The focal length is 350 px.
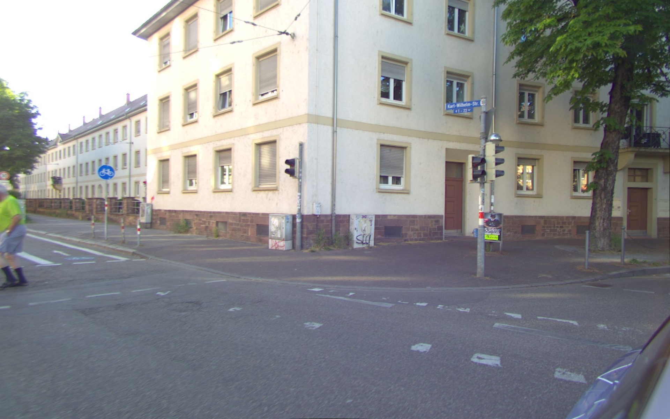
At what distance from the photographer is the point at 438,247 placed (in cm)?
1145

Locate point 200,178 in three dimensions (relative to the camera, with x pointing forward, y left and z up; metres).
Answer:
(15.00, 5.62, 1.11)

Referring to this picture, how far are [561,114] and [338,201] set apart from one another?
11.3 meters

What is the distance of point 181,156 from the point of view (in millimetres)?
16089

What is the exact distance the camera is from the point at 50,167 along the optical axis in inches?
2349

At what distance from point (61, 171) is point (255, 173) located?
5819cm

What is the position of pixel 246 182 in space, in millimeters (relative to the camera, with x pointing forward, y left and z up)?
(12852, 3117, 821)

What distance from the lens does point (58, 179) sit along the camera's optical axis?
2142 inches

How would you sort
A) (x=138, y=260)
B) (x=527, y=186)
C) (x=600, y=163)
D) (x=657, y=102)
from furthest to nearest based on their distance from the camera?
(x=657, y=102)
(x=527, y=186)
(x=600, y=163)
(x=138, y=260)

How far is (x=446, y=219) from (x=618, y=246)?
5.61 metres

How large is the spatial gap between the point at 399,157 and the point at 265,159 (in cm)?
487

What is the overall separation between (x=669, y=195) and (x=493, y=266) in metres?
13.7

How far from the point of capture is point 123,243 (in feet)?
42.2

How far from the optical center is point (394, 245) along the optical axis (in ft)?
37.6

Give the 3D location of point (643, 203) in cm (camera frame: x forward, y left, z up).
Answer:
(1630, -1473, 11)

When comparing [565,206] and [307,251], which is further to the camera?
[565,206]

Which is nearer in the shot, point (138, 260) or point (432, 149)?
point (138, 260)

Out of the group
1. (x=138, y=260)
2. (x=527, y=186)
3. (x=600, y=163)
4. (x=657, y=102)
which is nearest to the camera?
(x=138, y=260)

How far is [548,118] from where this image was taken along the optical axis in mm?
15059

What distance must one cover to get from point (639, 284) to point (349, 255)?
21.6 feet

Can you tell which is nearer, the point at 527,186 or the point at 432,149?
the point at 432,149

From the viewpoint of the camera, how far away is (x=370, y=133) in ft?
39.1

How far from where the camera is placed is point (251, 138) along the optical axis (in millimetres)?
12629
